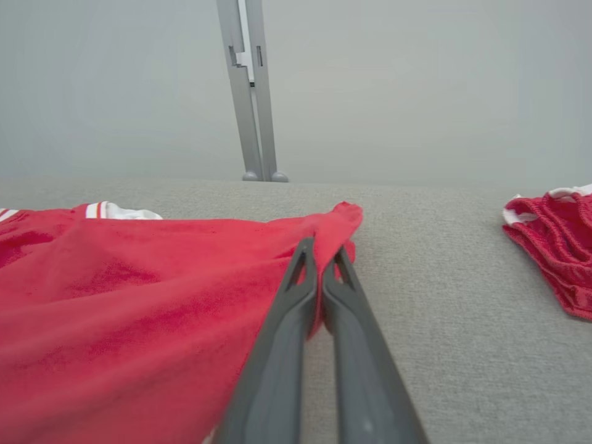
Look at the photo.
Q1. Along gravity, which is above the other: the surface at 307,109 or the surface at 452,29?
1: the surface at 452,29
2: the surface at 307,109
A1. 1

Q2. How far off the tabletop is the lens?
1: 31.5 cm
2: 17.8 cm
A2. 2

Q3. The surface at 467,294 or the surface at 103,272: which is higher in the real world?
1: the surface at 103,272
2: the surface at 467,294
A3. 1

